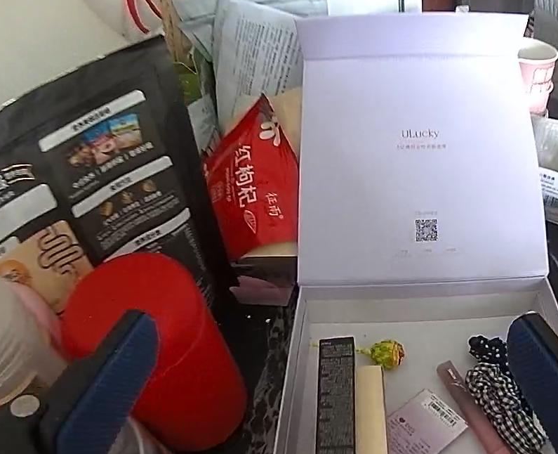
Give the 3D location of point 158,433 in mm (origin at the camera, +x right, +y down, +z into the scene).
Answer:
(-93, 155, 288)

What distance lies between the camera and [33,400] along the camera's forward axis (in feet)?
0.242

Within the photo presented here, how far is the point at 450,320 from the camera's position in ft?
1.224

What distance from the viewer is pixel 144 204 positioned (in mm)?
326

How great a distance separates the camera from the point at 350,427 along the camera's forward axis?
0.250m

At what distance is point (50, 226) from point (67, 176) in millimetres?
41

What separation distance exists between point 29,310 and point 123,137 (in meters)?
0.160

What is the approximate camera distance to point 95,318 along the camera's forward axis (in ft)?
0.838

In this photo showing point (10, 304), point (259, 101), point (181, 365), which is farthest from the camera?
point (259, 101)

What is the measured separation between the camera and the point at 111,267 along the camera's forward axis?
286 millimetres

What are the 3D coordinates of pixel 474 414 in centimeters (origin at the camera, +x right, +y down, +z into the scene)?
(14.8, 15.0, 29.0)

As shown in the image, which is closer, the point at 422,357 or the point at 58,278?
the point at 58,278

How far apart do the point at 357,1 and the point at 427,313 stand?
0.753 meters

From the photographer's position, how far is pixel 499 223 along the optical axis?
1.114 feet

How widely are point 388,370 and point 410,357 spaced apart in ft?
0.078

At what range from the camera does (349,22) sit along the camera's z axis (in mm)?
362

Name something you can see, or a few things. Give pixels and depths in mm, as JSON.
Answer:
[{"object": "red canister", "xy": [193, 375], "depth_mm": 270}, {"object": "checked scrunchie", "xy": [507, 406], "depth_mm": 274}, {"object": "sachet", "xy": [426, 427], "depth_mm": 290}, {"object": "black snack bag", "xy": [64, 192], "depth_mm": 290}, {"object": "gold carton", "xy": [373, 431], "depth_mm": 264}, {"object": "lollipop", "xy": [387, 353], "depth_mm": 341}]

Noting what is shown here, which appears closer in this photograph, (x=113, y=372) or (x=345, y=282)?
(x=113, y=372)
